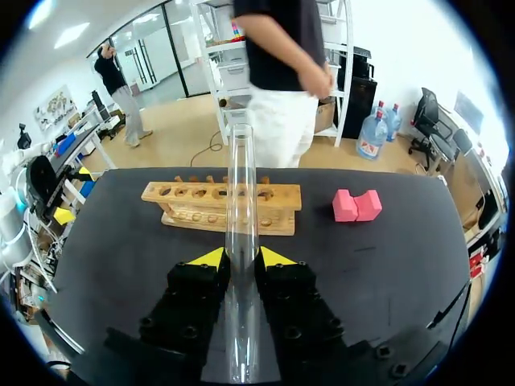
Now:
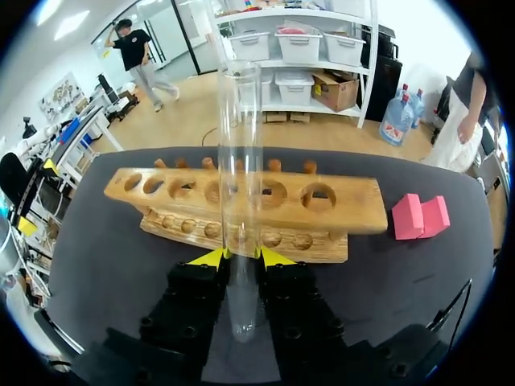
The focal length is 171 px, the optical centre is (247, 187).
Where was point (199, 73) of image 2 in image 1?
[187, 96]
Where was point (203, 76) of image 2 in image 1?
[191, 99]
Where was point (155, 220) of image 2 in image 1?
[173, 215]
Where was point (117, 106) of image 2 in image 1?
[109, 124]
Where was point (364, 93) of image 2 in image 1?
[340, 114]
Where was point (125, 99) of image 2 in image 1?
[117, 117]
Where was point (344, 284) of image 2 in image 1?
[295, 249]
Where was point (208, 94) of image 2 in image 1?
[196, 117]
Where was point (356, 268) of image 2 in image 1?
[303, 239]
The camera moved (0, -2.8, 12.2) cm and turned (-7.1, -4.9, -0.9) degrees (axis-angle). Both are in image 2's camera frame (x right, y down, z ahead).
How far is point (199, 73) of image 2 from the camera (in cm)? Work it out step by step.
Match in image 1: (187, 96)
Lens distortion: too large to triangulate
Depth ≈ 274.3 cm
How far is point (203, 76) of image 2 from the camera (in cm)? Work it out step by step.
Match in image 1: (191, 99)
Lens distortion: too large to triangulate
Depth ≈ 264.8 cm
